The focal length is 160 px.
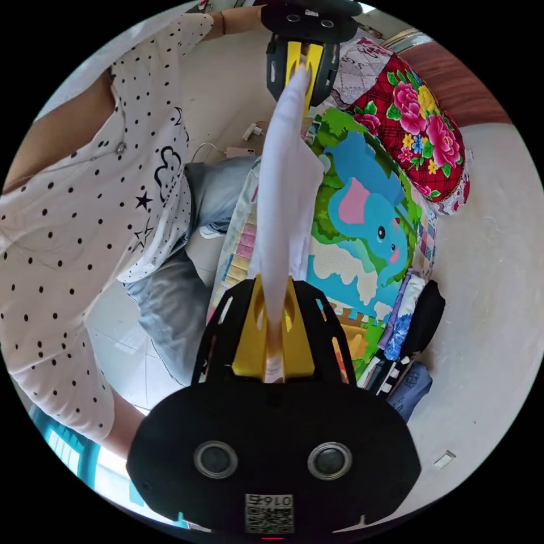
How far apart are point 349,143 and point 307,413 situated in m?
0.85

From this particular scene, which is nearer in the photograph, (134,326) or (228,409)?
(228,409)

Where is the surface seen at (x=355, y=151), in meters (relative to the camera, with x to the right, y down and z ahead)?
(0.360, -0.559, 0.524)

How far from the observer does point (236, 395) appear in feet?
0.15

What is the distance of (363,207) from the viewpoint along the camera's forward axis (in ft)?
1.91

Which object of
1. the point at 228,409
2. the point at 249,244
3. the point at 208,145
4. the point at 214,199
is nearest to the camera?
the point at 228,409

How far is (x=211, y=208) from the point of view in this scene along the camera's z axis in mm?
636

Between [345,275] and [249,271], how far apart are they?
379 millimetres

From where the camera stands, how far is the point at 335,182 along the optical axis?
52.0 cm

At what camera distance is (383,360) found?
0.74 meters

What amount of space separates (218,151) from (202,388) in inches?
58.78

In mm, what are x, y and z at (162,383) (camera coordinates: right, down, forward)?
(-1107, 1045, 1133)

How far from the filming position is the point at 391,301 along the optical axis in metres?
0.75

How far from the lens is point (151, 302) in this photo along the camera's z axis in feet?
1.74

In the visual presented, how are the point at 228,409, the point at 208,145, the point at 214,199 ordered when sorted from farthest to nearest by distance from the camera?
the point at 208,145, the point at 214,199, the point at 228,409

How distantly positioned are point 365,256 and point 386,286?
0.25m

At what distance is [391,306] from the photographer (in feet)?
2.50

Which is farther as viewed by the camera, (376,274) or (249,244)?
(376,274)

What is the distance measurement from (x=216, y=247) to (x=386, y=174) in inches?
47.46

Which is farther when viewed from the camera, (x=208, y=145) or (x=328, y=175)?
(x=208, y=145)

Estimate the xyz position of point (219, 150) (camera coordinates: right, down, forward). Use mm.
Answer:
(-448, -1028, 1007)

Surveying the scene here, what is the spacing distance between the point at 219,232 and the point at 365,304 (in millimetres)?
957

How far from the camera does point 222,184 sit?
579 millimetres
